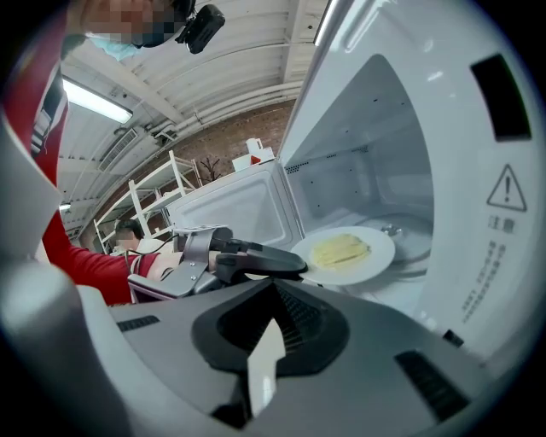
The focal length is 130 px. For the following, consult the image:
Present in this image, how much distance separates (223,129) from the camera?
1.827 m

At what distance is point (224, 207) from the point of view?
306mm

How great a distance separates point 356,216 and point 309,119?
0.991ft

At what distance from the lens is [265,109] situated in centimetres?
179.7

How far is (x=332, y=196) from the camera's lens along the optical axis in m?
0.308

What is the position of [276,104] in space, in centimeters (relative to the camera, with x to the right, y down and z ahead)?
(4.7, -189.4, 178.5)

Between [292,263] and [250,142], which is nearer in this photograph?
[292,263]

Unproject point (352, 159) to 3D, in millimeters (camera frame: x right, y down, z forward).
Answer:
(203, -145, 285)

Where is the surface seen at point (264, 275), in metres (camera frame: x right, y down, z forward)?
(-0.011, 0.066, 0.133)

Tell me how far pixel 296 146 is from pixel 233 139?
2.186 m

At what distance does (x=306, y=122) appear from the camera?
9.9 centimetres

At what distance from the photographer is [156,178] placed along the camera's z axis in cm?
148.5

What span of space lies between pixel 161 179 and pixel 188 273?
241.4 centimetres

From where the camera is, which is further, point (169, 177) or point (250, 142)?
point (169, 177)

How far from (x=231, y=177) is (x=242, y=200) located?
61mm

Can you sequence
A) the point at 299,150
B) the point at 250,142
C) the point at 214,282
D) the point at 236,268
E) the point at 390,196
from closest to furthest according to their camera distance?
the point at 214,282 < the point at 236,268 < the point at 299,150 < the point at 390,196 < the point at 250,142

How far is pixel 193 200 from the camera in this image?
0.297 meters

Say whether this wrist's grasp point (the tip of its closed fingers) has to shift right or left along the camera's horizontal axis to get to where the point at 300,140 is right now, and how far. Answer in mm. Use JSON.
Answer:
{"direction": "right", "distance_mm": 37}

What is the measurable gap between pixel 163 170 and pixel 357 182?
6.915ft

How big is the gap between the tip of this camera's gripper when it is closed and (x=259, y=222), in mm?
214

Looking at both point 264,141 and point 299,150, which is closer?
point 299,150

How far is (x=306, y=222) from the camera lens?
12.00 inches

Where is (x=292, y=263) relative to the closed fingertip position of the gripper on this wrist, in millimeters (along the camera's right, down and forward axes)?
(27, 0, 30)

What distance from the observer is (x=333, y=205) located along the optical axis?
1.022 feet

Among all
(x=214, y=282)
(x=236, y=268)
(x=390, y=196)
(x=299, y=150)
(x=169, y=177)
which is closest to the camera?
(x=214, y=282)

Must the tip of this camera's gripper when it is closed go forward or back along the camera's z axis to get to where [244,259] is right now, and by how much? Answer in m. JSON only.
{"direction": "forward", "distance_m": 0.026}
